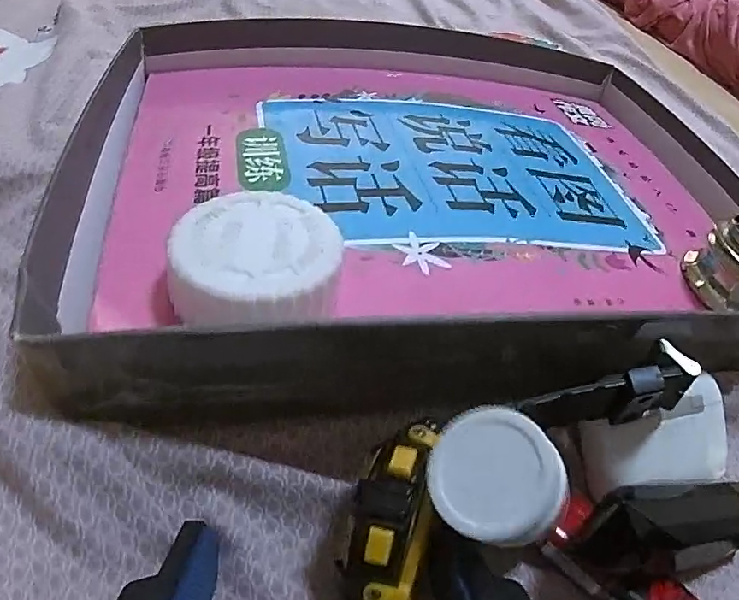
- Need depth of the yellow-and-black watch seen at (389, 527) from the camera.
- about 94 mm
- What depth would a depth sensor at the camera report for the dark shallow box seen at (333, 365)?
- about 117 mm
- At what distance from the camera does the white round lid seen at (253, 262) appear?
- about 134 mm
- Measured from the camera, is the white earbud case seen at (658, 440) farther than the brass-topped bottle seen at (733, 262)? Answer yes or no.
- no
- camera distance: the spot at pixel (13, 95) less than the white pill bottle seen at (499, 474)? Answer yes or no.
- no
